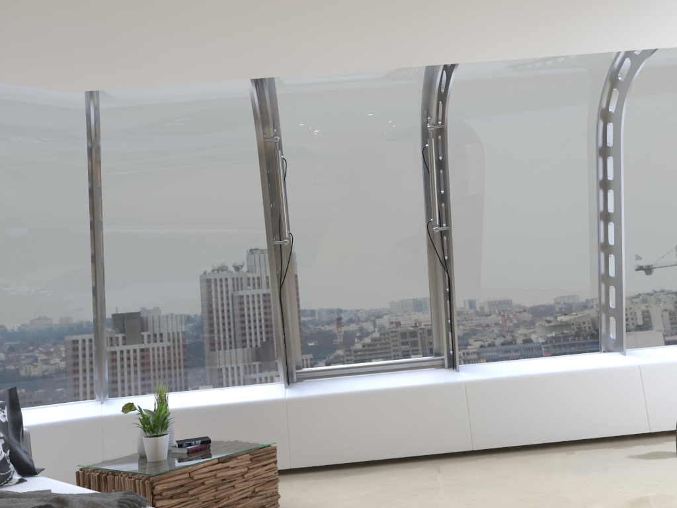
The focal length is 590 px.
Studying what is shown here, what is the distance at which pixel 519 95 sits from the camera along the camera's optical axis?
16.8 ft

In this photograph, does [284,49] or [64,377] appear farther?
[64,377]

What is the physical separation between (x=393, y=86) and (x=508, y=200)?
4.91ft

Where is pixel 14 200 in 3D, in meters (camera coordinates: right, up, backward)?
(-2.68, 0.45, -4.85)

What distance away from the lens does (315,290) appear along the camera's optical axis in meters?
5.41

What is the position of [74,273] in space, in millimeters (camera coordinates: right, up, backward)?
(-2332, -172, -5176)

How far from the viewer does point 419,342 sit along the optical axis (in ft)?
18.1

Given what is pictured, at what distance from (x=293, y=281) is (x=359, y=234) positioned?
2.43 feet

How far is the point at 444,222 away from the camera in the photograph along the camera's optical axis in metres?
5.30

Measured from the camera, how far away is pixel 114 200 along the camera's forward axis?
5206 millimetres

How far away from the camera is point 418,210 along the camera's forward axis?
5357 mm

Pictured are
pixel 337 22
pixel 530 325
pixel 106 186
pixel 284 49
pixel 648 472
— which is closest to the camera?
pixel 337 22

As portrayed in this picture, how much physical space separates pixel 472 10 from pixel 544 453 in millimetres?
3495

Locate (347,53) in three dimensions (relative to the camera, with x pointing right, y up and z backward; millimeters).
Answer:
(58, 1304, -3822)

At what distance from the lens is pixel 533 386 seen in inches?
199

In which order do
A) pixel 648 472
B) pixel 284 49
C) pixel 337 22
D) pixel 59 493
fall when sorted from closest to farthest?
1. pixel 59 493
2. pixel 337 22
3. pixel 284 49
4. pixel 648 472

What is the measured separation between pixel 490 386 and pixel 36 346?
12.9 feet

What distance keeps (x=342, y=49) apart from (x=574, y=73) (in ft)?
7.79

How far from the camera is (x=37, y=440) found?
463cm

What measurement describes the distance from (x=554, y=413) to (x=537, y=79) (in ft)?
9.40

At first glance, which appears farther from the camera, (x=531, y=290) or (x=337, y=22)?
(x=531, y=290)

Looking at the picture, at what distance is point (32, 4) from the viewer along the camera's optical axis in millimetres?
3005
